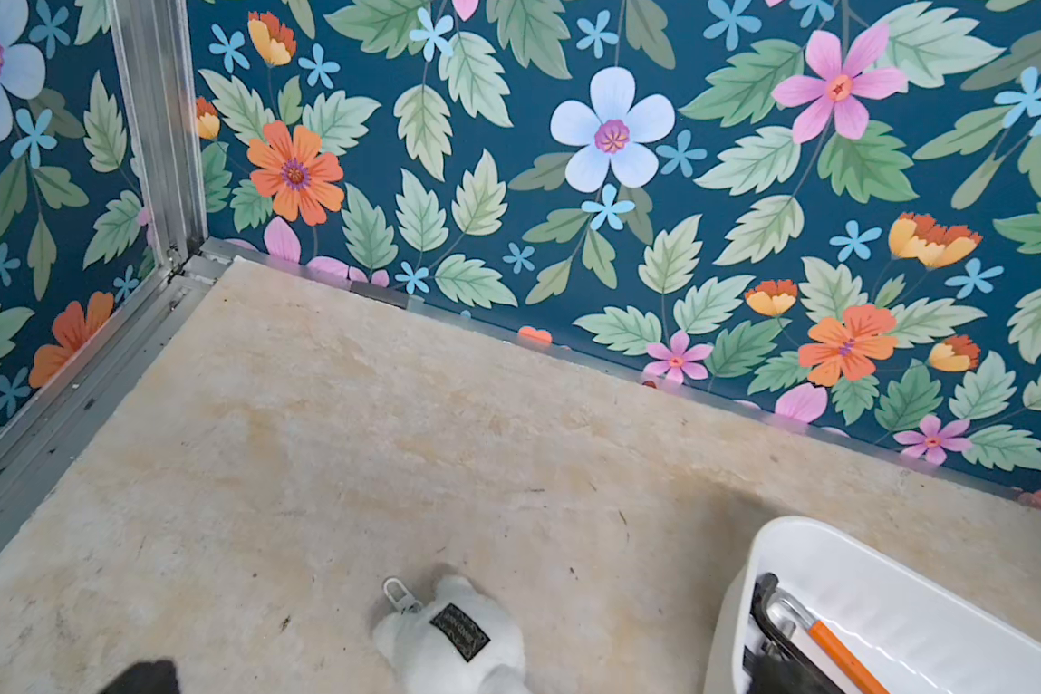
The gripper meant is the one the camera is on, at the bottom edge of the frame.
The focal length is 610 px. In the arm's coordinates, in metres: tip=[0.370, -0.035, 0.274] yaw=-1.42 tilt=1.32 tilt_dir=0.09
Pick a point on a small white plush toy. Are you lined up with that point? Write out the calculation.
Small white plush toy: at (451, 647)
Going straight down, the gripper lands: below the picture
Gap right in the picture ≈ 0.035 m
Gap up in the picture ≈ 0.101 m
Picture right, in the arm's axes = (cos(yaw), sin(yaw)) = (cos(-1.42), sin(-1.42)) = (0.150, -0.989)
Picture up, in the arm's axes = (-sin(yaw), cos(yaw)) = (0.989, 0.150)
Move = gap right · picture right + gap up · picture up = 0.035 · (0.150, -0.989) + 0.101 · (0.989, 0.150) = (0.105, -0.019) m
New position = tip + move = (0.370, -0.035) + (0.105, -0.019) = (0.475, -0.054) m
Distance to move = √(0.105² + (-0.019)²) = 0.107 m
Lined up (within 0.02 m)? 0.107 ≥ 0.02, so no
